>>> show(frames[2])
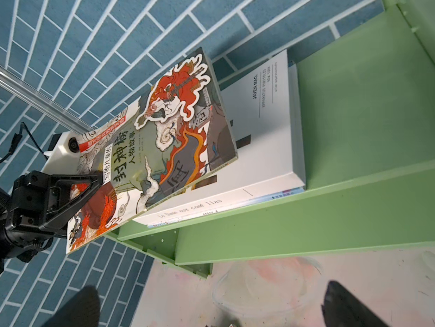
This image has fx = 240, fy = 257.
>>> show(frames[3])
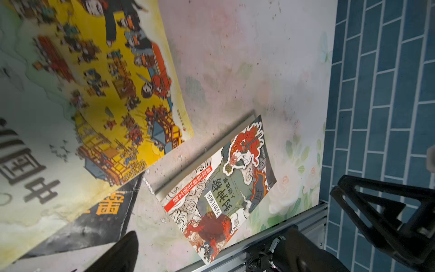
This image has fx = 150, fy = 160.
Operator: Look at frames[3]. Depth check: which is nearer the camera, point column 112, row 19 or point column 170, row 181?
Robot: point column 112, row 19
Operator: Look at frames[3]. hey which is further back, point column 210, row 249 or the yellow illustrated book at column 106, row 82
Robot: point column 210, row 249
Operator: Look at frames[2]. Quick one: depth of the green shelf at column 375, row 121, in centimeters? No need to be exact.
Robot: 22 cm
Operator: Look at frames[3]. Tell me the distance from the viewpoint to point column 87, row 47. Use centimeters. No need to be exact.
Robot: 14 cm
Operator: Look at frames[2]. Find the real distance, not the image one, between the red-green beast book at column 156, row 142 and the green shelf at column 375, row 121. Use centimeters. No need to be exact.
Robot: 21 cm
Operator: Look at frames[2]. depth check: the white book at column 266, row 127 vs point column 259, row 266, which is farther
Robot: point column 259, row 266
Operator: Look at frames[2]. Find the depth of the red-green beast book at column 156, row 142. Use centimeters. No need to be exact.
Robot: 25 cm
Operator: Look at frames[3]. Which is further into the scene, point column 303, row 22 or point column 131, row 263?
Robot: point column 303, row 22
